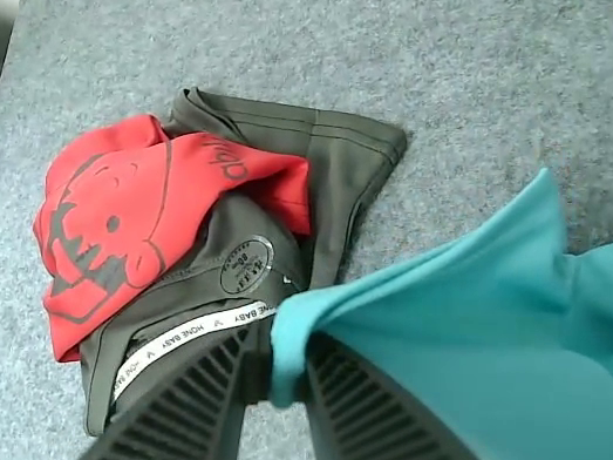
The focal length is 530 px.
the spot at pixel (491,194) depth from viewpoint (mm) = 264
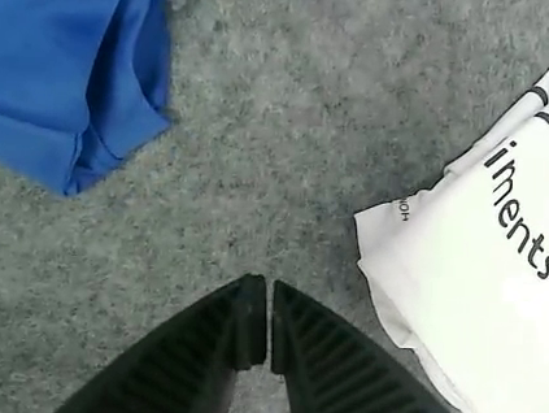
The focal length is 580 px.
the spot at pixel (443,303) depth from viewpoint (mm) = 239
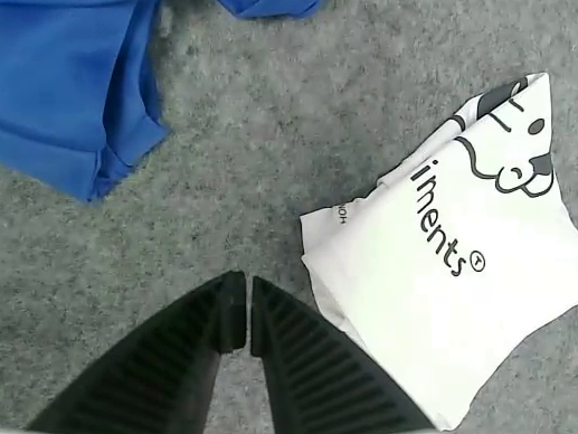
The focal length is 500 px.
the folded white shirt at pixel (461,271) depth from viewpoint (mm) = 280
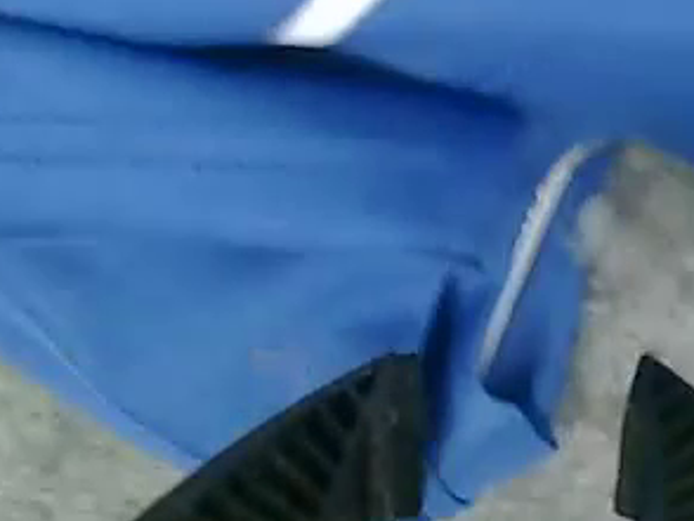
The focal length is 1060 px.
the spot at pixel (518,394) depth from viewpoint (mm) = 190
